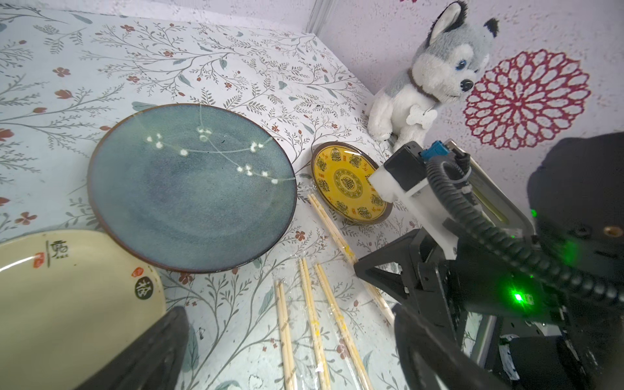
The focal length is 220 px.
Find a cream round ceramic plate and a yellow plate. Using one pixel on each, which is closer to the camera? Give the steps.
Cream round ceramic plate: at (83, 297), depth ≈ 16.7 cm
Yellow plate: at (343, 168), depth ≈ 37.9 cm
Compare the depths: 16.7 < 37.9
Answer: cream round ceramic plate
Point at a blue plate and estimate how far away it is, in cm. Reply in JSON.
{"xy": [191, 186], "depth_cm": 24.1}
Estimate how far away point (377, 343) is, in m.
0.24
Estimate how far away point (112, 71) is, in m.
0.30
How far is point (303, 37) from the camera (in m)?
0.62
